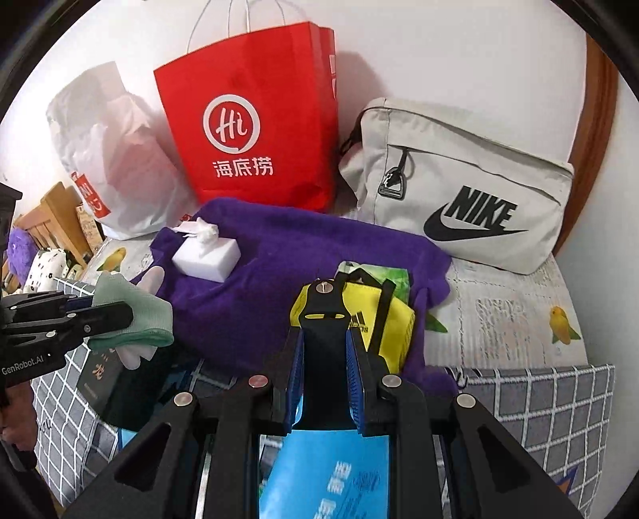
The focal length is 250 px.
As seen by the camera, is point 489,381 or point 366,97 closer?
point 489,381

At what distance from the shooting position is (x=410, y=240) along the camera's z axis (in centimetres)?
27.5

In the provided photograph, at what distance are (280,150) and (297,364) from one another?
0.266 meters

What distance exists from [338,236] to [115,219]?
0.373 meters

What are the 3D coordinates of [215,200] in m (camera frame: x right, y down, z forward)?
(-0.172, -0.112, 0.348)

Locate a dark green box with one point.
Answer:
[98, 371]

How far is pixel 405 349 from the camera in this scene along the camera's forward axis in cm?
19.1

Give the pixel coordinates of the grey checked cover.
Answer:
(539, 407)

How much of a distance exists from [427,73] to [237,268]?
40.2cm

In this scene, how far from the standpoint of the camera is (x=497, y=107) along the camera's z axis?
0.263 metres

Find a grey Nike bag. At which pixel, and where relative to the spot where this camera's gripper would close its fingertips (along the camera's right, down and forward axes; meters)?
(459,192), offset (0.154, -0.128, 0.111)

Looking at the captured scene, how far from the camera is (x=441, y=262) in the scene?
269 millimetres

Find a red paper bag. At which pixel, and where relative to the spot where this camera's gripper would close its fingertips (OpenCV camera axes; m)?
(256, 132), offset (-0.085, -0.208, 0.130)

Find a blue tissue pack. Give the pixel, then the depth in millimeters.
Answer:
(336, 479), 111 millimeters

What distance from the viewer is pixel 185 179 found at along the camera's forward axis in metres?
0.359

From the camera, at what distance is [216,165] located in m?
0.306

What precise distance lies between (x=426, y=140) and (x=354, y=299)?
0.197 m

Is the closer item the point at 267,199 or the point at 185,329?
the point at 185,329

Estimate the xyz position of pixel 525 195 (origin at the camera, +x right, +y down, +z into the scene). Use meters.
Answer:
(0.251, -0.096, 0.220)

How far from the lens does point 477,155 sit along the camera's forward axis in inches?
8.80

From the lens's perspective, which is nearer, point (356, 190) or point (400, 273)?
point (400, 273)

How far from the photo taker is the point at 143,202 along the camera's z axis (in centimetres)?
30.7
